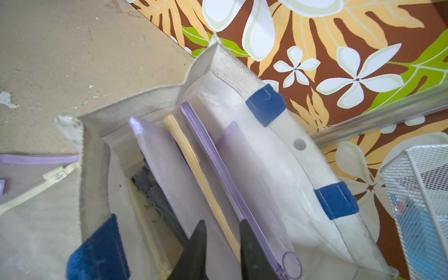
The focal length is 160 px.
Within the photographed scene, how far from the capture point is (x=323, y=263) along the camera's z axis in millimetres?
207

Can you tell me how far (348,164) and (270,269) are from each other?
0.441 meters

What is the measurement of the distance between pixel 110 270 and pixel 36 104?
1.076 feet

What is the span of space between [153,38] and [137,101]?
382mm

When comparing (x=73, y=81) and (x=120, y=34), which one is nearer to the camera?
(x=73, y=81)

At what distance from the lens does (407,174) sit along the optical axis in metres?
0.170

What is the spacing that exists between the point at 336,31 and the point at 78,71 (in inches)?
19.42

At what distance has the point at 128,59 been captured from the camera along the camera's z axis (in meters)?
0.352

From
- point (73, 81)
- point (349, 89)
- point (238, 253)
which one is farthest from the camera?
point (349, 89)

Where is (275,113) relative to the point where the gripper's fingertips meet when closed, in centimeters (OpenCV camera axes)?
(6.1, -7.9, 8.6)

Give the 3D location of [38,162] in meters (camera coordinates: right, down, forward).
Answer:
(-0.280, 0.033, 0.237)

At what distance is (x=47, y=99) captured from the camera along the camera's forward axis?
26.7 centimetres

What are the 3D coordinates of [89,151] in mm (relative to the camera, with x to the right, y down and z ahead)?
(-73, 6, 86)

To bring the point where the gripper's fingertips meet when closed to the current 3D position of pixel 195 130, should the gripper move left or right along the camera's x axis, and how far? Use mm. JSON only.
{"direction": "left", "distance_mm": 29}

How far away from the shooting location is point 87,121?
0.285ft

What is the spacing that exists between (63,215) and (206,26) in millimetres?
441

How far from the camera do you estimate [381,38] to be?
0.910 ft

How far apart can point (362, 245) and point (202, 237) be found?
0.694 ft

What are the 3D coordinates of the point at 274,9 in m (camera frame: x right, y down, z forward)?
(0.102, -0.237, 0.306)

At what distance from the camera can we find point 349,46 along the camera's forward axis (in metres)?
0.303

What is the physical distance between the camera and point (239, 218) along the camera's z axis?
0.510ft

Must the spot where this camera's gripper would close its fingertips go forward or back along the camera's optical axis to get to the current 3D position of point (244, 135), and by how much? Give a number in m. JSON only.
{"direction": "forward", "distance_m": 0.121}

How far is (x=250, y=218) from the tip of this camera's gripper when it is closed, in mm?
74

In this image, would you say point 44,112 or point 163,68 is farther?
point 163,68

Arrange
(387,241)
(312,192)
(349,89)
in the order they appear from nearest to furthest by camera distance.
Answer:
1. (312,192)
2. (387,241)
3. (349,89)

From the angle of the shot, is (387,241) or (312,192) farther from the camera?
(387,241)

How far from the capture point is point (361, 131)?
1.296ft
